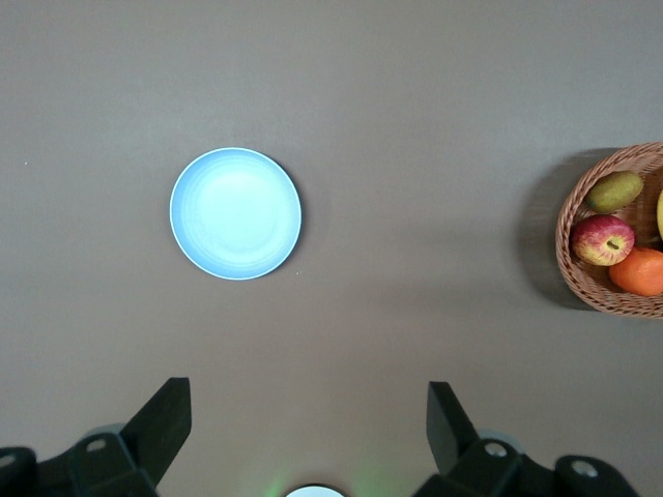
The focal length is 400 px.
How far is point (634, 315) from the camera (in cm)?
57.4
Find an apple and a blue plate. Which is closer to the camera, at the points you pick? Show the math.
Apple: pixel (602, 238), depth ≈ 54.4 cm
Blue plate: pixel (235, 207), depth ≈ 61.8 cm
Comparison: 54.4 < 61.8
Closer: apple
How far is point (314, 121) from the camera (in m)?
0.596
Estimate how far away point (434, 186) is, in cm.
61.0
